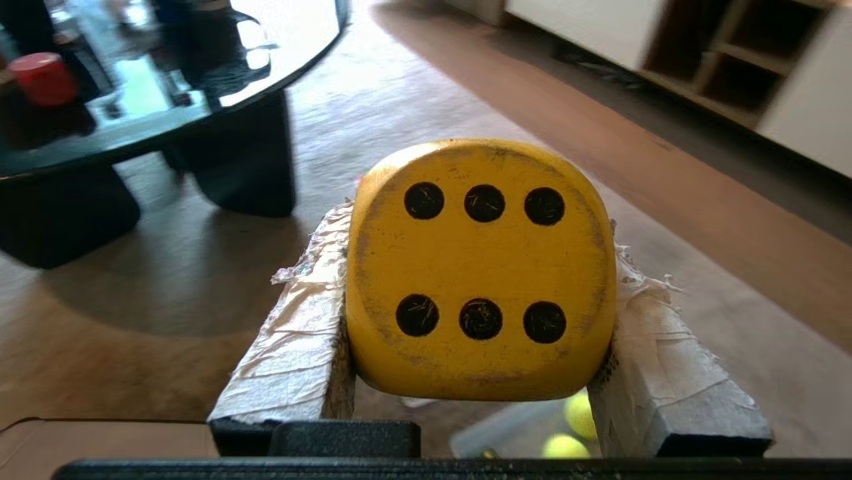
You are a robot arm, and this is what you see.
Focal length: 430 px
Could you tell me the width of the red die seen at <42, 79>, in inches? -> Looks like 2.2 inches.
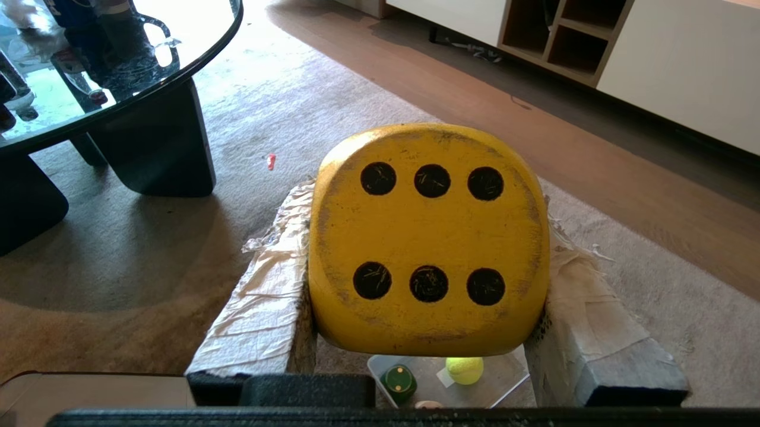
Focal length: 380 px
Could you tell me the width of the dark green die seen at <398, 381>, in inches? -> Looks like 2.0 inches.
